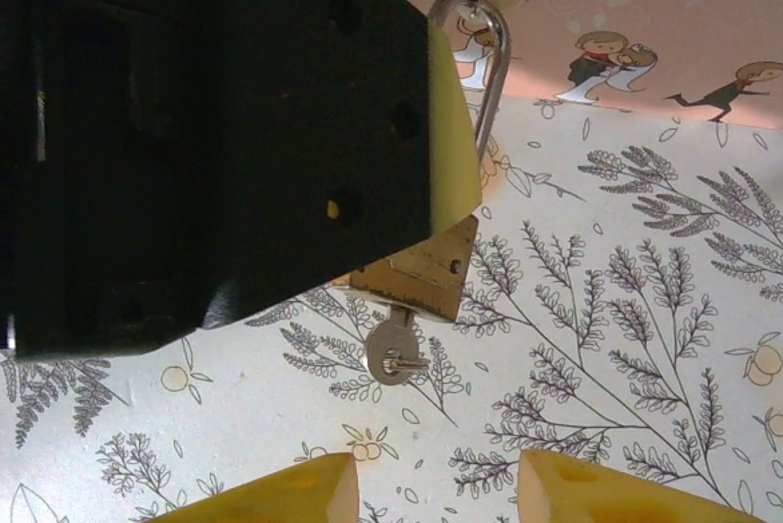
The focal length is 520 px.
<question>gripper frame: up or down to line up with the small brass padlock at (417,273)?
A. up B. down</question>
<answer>A</answer>
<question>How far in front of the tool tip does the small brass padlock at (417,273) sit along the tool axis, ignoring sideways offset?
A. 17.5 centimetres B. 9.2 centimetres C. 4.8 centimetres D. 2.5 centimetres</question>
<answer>D</answer>
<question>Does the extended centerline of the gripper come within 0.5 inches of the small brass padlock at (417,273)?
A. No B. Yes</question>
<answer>A</answer>
